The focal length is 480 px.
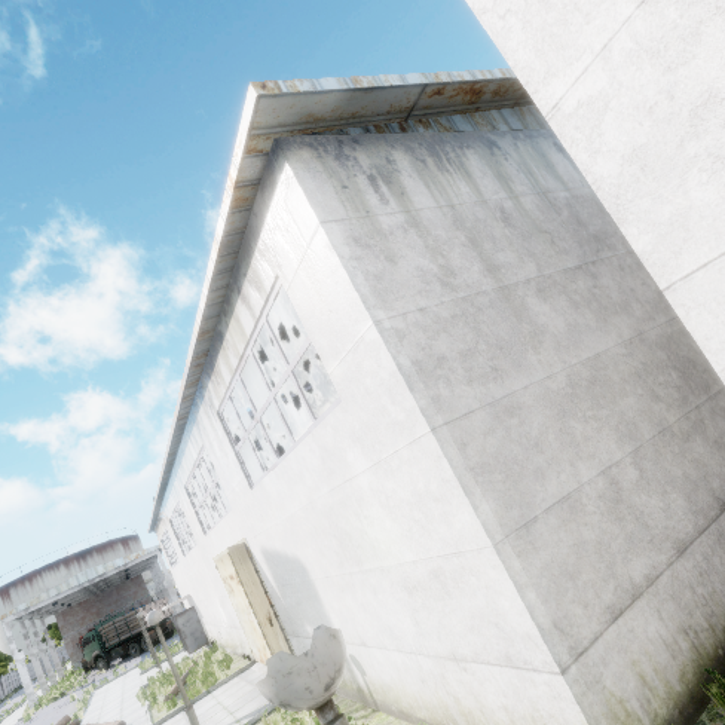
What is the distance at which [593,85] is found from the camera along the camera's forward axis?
3.08 metres

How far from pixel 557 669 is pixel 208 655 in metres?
21.8

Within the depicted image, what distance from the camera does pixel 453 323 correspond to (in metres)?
5.96

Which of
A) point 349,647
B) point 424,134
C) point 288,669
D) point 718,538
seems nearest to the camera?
point 288,669

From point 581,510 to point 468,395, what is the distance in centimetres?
186

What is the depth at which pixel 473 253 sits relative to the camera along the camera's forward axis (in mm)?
6723

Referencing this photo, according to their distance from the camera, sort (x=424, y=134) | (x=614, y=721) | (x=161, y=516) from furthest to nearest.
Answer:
(x=161, y=516) → (x=424, y=134) → (x=614, y=721)

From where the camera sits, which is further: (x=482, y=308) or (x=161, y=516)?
(x=161, y=516)

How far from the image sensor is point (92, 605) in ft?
187

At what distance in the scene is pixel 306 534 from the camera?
345 inches

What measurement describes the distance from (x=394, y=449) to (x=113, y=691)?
101ft

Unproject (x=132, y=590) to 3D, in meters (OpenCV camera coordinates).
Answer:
(-30.64, 30.46, 59.48)

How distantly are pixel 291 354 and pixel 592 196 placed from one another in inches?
338

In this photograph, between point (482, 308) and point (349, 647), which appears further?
point (349, 647)

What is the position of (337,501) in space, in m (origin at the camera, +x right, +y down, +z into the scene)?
(-0.40, 2.21, 7.32)

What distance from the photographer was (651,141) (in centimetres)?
290

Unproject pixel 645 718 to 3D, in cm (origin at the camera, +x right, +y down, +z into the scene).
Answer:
(285, 360, 459)

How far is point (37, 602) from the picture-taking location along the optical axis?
3897 centimetres

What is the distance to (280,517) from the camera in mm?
9744

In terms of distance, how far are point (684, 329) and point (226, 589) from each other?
15949 millimetres

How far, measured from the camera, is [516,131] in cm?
870

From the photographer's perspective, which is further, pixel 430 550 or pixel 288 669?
pixel 430 550

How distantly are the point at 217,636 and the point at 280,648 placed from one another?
574 inches
